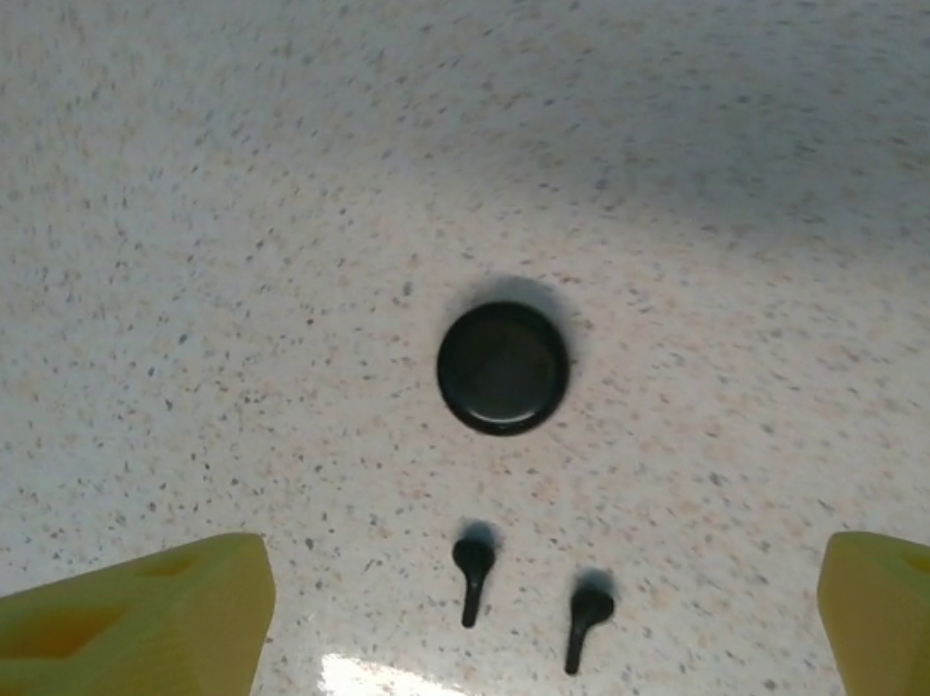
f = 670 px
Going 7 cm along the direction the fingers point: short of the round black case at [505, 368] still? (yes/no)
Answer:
Yes
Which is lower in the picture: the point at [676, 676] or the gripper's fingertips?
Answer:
The point at [676, 676]
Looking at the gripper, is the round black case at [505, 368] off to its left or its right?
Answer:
Left
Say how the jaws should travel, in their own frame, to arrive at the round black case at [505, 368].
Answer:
Left by 1.2 cm, down by 4.7 cm and forward by 13.5 cm
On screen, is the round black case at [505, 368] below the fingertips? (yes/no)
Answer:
No
